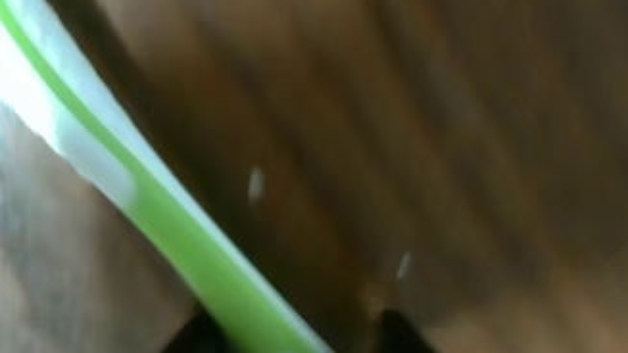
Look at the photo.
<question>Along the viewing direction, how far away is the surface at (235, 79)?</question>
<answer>8.4 cm.</answer>
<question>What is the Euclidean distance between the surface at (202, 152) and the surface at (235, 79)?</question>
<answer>1.1 cm.</answer>
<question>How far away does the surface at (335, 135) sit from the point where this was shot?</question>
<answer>9.0 cm.</answer>
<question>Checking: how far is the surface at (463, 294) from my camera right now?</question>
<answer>10.7 cm.</answer>
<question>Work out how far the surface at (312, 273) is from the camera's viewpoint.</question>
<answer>9.9 cm.</answer>
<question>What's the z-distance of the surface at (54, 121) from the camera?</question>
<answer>7.9 cm.</answer>
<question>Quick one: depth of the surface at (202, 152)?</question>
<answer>8.7 cm.</answer>
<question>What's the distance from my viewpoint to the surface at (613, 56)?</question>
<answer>9.4 cm.</answer>
